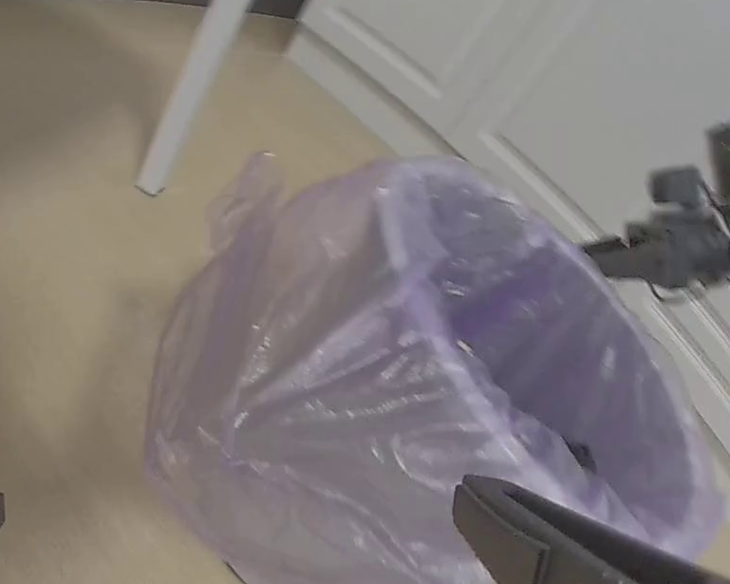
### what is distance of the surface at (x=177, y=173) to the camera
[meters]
Approx. 0.528 meters.

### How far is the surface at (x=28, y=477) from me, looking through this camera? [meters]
Approx. 0.250 meters.

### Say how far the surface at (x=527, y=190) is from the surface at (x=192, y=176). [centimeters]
Approx. 58.6 centimeters.

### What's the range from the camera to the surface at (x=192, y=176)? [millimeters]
Approx. 540 millimeters.

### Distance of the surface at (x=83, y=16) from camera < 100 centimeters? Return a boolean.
True

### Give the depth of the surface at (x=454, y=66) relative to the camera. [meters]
Approx. 0.843 meters.

